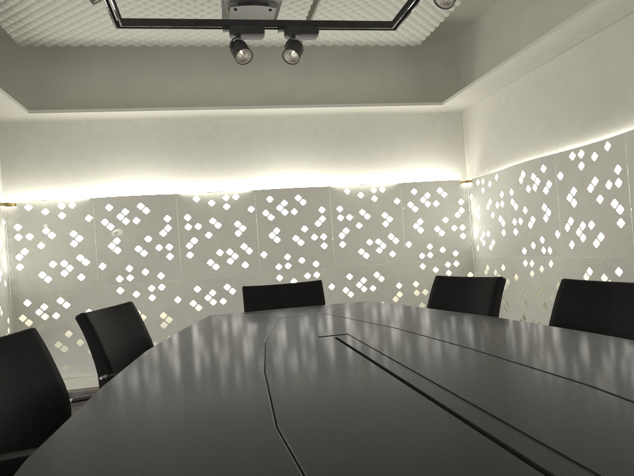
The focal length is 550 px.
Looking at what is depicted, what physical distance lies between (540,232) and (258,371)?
2.97 m

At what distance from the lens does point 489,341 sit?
4.47 ft

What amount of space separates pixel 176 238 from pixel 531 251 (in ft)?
8.43

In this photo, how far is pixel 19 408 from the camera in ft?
4.33

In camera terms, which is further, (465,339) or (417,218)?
(417,218)

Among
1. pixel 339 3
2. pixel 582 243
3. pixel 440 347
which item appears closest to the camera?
pixel 440 347

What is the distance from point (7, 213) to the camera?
12.9 ft

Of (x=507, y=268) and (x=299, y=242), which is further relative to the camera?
(x=299, y=242)

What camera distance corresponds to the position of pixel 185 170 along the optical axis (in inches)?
170

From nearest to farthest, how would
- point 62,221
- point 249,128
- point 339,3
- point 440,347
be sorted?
point 440,347 → point 339,3 → point 62,221 → point 249,128

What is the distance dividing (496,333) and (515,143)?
112 inches

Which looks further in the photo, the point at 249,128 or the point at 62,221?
the point at 249,128

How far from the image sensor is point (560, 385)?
3.06 ft

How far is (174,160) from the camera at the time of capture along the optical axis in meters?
4.30

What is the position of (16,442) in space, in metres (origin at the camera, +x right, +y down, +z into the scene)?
(-0.69, 0.47, 1.27)

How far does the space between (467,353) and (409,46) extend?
3982 mm

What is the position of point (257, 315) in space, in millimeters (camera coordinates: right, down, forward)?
(-250, 326, 2319)

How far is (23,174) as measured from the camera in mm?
4091

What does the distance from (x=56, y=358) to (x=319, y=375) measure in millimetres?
3461

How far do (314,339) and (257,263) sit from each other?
2718 mm

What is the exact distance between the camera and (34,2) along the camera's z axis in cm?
327

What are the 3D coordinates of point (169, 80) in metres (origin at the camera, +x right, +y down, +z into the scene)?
(-1.16, -1.24, 4.32)

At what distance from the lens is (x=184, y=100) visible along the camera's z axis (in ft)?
14.2
